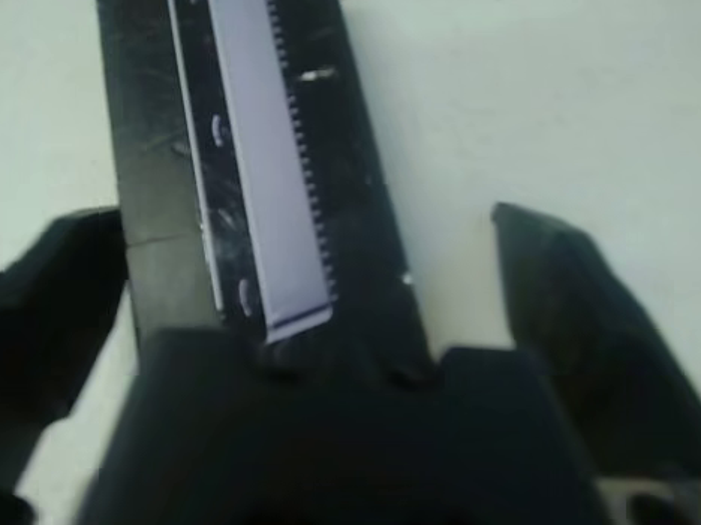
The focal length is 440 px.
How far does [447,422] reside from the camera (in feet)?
0.167

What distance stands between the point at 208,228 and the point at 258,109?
29mm

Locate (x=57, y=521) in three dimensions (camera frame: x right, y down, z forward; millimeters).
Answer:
(-65, 58, 93)

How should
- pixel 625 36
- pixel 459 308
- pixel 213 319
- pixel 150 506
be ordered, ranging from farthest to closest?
pixel 625 36, pixel 459 308, pixel 213 319, pixel 150 506

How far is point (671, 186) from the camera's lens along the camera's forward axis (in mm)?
129

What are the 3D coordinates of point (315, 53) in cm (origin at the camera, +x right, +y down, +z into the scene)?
(-0.8, -4.8, 10.0)

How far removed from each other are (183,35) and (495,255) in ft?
0.307

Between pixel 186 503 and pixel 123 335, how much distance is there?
0.244 ft

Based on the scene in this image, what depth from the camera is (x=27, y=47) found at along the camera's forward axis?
0.121 meters

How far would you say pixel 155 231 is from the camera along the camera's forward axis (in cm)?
8.9

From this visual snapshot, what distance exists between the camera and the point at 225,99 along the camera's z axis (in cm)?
9.5

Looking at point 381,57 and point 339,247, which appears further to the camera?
point 381,57

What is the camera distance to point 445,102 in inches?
5.16

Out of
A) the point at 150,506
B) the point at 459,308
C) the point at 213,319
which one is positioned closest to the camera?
the point at 150,506

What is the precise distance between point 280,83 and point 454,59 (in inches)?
2.48

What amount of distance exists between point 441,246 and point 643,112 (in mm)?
73

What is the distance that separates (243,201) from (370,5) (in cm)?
8.5

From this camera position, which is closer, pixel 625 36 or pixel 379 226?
pixel 379 226

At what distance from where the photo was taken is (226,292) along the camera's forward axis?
0.087 metres

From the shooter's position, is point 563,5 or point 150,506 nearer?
point 150,506

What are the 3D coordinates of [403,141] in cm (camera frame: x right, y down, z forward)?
(1.5, -3.4, 12.6)

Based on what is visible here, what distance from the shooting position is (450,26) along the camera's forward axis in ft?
0.449

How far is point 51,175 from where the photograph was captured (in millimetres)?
112
